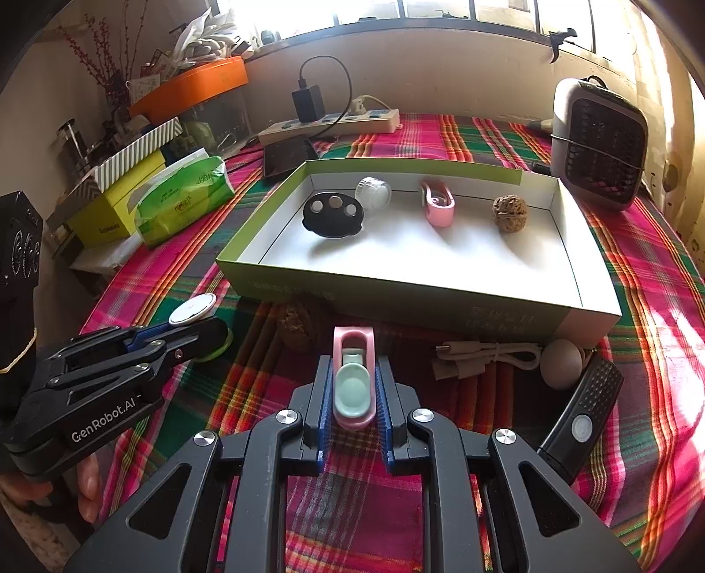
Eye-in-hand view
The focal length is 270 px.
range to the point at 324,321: 14.0 centimetres
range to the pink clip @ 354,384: 10.5 centimetres
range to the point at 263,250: 20.3 centimetres
